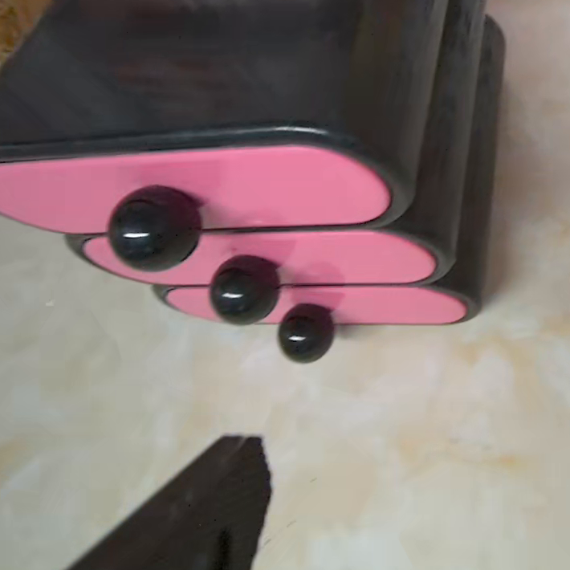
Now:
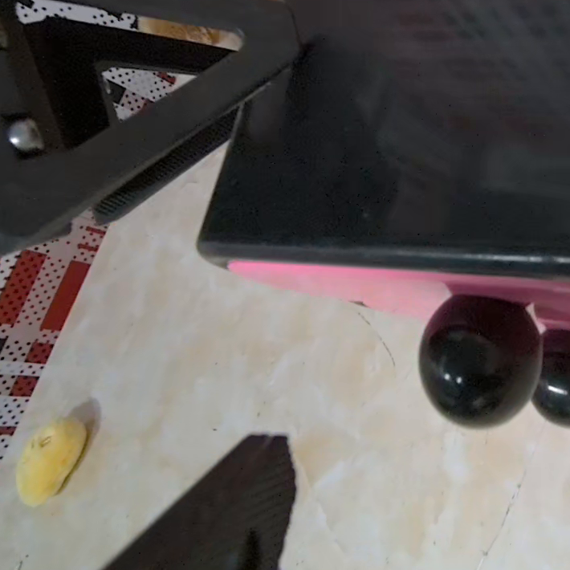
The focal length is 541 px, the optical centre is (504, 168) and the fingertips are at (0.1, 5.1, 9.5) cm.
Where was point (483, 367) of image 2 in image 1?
[153, 228]
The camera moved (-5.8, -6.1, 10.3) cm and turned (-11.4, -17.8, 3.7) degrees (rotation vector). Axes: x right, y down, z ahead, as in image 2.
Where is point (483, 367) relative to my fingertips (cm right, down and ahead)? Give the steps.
Same point in image 1: (153, 228)
Lens distortion: small
Without the rotation = (153, 228) rotated by (11.4, 17.8, -3.7) degrees = (359, 133)
Parallax in y = 133 − 367 = -234 px
Pixels from centre = 133 − 168 = -35 px
Depth = (focal length × move down − pixels from centre × move ahead) ÷ parallax = (541 × (-6.1) − (-35) × 10.3) ÷ (-234) = (-3300.1 − (-360.5)) ÷ (-234) = -2939.6 ÷ (-234) = 12.6 cm
Right of the camera ≈ -0.5 cm
Down from the camera ≈ 4.3 cm
From the fingertips = (right, down, depth) − fingertips = (-0.5, 4.3, 12.6) − (0.1, 5.1, 9.5) = (-0.6, -0.8, 3.1) cm
Between the fingers? no
